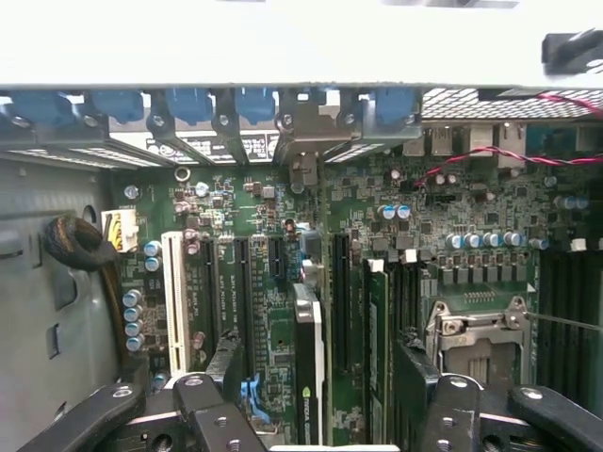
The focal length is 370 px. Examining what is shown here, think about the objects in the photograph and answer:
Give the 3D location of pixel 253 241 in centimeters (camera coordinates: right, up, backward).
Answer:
(-2.9, -0.7, -23.3)

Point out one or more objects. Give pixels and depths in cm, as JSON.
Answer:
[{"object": "green motherboard", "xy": [471, 217], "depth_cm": 24.4}]

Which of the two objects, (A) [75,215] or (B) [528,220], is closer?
(A) [75,215]

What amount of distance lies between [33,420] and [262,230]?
5.60 inches

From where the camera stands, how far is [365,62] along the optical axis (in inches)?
3.21

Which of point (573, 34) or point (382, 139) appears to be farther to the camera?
point (382, 139)

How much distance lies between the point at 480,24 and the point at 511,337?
0.229 m

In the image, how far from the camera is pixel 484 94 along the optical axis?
107 millimetres

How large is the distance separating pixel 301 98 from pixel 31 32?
0.071 m

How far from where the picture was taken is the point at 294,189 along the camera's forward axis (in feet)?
0.754

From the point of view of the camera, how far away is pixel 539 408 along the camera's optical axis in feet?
0.291

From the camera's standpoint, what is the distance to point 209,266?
0.734ft

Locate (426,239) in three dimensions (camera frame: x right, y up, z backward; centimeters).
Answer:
(8.2, -0.6, -24.3)

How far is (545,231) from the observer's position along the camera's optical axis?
0.822 ft

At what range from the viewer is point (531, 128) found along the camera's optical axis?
0.233 metres

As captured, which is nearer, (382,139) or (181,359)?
(382,139)

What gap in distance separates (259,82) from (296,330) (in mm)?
120

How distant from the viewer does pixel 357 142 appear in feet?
0.434
